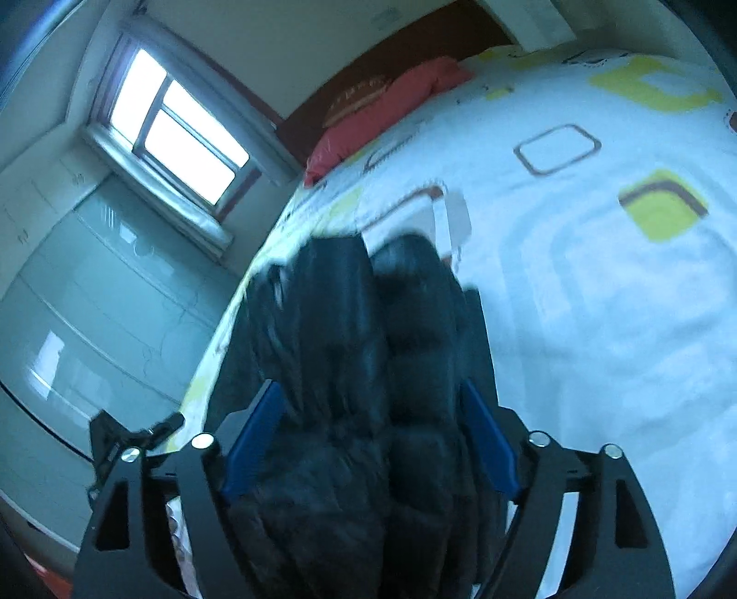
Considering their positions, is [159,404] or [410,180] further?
[159,404]

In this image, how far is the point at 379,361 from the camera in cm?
13.2

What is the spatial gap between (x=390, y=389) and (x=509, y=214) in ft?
0.707

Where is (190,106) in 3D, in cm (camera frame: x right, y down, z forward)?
(-142.4, -167.1, 150.0)

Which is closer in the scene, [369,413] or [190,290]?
[369,413]

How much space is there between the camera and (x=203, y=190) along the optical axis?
6.738ft

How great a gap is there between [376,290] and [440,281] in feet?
0.117

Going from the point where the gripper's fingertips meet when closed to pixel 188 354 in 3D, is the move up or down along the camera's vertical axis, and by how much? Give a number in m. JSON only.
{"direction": "down", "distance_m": 0.254}

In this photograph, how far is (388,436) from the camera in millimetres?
112

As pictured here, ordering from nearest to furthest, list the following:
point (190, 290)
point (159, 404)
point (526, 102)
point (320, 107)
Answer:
point (526, 102) → point (320, 107) → point (159, 404) → point (190, 290)

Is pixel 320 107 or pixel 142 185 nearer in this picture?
pixel 320 107

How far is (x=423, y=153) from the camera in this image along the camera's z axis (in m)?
0.492

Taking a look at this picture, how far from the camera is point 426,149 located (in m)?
0.488

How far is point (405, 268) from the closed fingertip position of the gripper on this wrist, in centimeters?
7.2

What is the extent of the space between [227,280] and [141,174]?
4.405ft

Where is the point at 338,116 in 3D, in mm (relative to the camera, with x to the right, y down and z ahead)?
(-123, -810, 969)

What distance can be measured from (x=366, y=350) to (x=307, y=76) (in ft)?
5.903

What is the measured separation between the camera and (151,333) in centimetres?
164.5

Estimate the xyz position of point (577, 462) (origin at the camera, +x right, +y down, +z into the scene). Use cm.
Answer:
(6.3, 4.4, 6.1)

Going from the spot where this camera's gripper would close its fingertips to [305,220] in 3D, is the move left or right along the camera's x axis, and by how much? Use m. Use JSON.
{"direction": "left", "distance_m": 0.187}

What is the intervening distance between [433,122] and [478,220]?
467 millimetres

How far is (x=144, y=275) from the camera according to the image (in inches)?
68.06

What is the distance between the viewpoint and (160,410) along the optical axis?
1495 mm

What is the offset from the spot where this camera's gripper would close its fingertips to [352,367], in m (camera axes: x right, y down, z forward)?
(-0.009, -0.011, 0.008)

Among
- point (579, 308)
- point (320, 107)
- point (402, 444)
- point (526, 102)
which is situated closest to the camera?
point (402, 444)

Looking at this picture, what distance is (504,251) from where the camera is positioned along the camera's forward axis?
0.223m

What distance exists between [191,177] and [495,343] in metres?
2.725
